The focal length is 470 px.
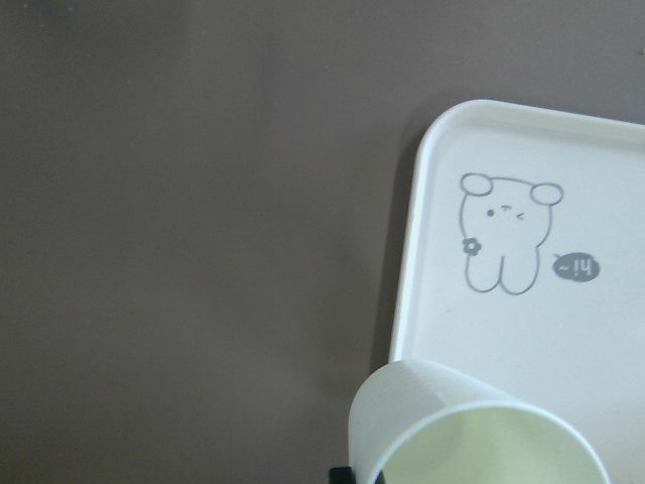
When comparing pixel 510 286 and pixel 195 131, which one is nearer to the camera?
pixel 195 131

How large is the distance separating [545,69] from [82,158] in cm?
25.5

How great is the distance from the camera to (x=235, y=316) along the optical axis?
0.249 meters

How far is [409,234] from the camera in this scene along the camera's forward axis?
25.7 centimetres

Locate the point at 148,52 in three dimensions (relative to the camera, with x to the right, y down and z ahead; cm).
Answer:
(-8.9, -9.8, 23.9)

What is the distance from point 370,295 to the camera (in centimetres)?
25.6

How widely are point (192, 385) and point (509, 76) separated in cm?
24.2

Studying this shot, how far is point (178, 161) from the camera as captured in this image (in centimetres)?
24.3

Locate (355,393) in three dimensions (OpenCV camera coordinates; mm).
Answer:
(18, 82, 257)

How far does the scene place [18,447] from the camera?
0.239m

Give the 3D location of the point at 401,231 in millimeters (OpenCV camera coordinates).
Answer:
(43, -7, 257)

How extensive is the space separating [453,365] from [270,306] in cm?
10.7

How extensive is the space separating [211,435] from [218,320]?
61 millimetres

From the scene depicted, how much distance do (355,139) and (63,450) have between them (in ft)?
0.731

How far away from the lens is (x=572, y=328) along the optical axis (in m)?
0.268

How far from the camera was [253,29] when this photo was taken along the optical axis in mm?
245

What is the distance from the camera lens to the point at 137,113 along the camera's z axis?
23.9 centimetres

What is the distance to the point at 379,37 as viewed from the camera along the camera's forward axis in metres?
0.252

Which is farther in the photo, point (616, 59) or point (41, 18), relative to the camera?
point (616, 59)

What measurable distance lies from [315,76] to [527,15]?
4.92 inches

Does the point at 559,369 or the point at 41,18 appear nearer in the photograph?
the point at 41,18
